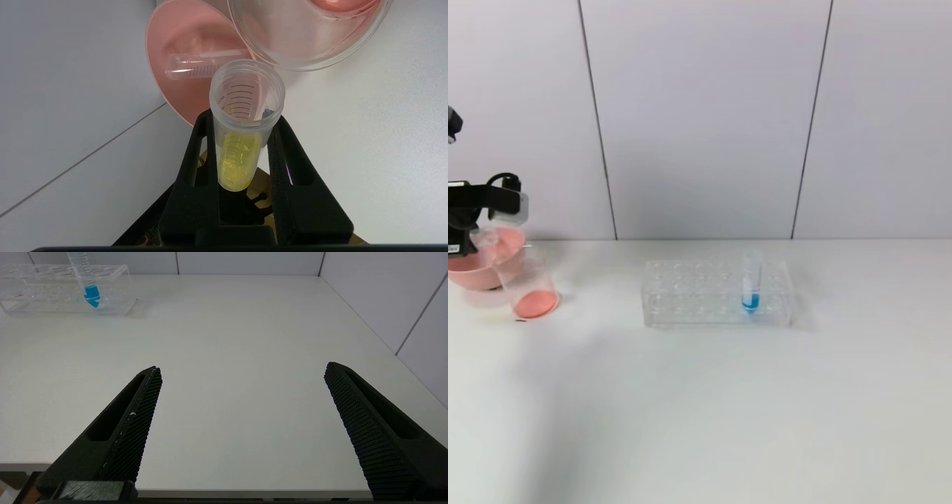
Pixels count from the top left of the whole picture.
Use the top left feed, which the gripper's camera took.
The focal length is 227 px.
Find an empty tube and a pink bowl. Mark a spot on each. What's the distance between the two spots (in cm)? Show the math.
Empty tube: pixel (199, 64), depth ~ 26.9 cm
Pink bowl: pixel (185, 94), depth ~ 29.5 cm
Offset across the image ~ 3.9 cm
Depth offset = 29.5 - 26.9 = 2.6 cm
Total distance = sqrt(offset across the image**2 + depth offset**2) = sqrt(3.9**2 + 2.6**2) = 4.7 cm
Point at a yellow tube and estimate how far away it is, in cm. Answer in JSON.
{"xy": [241, 139], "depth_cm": 10.6}
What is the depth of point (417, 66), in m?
0.18
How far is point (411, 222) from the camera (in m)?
0.27
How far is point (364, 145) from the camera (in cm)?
24.8
